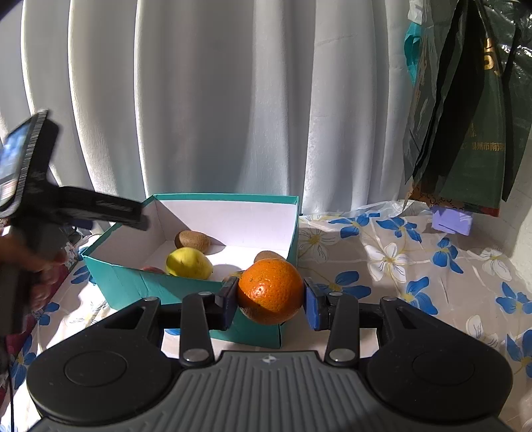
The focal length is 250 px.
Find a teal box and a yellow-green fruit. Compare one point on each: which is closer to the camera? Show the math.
Teal box: pixel (242, 225), depth ≈ 44.0 cm
Yellow-green fruit: pixel (185, 261), depth ≈ 34.2 cm
Depths: 34.2 < 44.0
Closer to the camera: yellow-green fruit
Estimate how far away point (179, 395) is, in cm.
4.1
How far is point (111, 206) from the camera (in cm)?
18.5
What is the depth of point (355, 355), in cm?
5.6
